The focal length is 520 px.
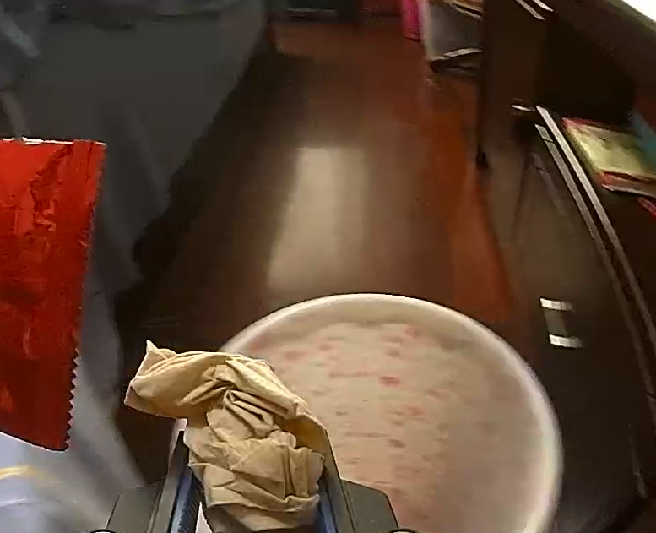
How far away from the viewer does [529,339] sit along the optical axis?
0.885 metres

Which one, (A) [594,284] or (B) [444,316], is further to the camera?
(A) [594,284]

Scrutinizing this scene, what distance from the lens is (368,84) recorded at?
1.801 metres

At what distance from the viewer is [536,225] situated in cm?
81.7

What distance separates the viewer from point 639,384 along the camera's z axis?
42.0 centimetres

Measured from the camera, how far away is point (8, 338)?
0.120 metres

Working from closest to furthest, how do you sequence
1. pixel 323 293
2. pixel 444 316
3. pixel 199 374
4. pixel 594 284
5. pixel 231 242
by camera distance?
pixel 199 374
pixel 444 316
pixel 594 284
pixel 323 293
pixel 231 242

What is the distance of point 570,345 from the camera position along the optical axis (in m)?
0.621

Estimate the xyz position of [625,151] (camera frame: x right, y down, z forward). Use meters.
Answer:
(0.433, -0.171, 0.646)

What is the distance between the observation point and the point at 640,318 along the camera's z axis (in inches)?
17.28

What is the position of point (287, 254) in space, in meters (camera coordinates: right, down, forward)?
(-0.086, -0.025, 1.103)

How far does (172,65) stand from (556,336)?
0.870 m

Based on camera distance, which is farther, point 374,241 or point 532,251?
point 374,241

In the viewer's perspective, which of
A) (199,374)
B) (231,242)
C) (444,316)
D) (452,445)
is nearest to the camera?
(199,374)

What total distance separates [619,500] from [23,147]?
0.538m

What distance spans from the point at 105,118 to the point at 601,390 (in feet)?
2.575

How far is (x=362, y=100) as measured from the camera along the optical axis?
169.6cm

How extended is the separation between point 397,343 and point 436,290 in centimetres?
65.4

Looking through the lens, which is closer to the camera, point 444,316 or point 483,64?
point 444,316

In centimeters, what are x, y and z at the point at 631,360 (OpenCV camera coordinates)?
(30.6, 8.3, 44.4)

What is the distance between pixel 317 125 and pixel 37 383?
150.5 cm

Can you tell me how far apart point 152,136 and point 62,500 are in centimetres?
83.4

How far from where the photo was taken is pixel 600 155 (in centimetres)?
63.5
